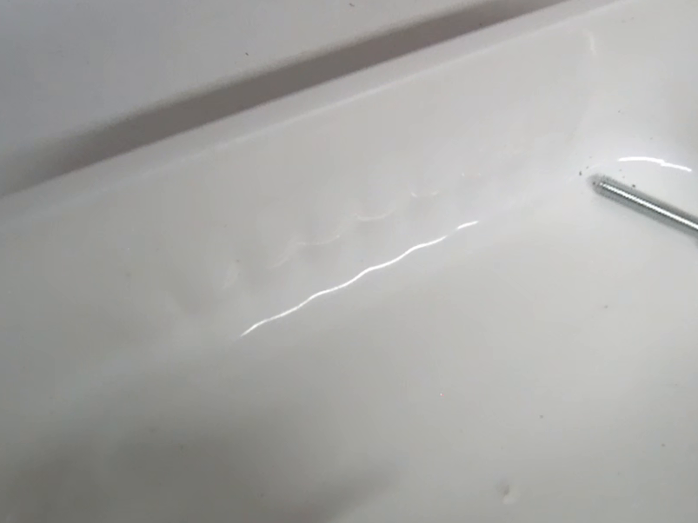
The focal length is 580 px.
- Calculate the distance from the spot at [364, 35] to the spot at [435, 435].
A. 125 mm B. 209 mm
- A
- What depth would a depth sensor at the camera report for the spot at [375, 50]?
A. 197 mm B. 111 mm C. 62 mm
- A
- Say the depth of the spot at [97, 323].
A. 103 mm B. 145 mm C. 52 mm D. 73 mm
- B
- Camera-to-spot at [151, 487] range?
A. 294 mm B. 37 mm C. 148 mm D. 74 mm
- C
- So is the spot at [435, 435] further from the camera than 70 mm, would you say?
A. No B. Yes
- B
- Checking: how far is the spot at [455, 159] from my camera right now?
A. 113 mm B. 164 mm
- B
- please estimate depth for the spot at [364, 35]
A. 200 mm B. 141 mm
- A
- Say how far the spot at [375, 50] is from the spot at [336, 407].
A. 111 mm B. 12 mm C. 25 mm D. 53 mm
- A
